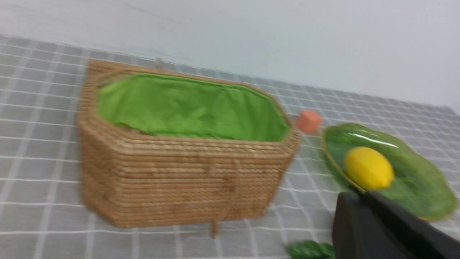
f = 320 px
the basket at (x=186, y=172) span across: 24.4cm
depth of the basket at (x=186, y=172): 36.9cm
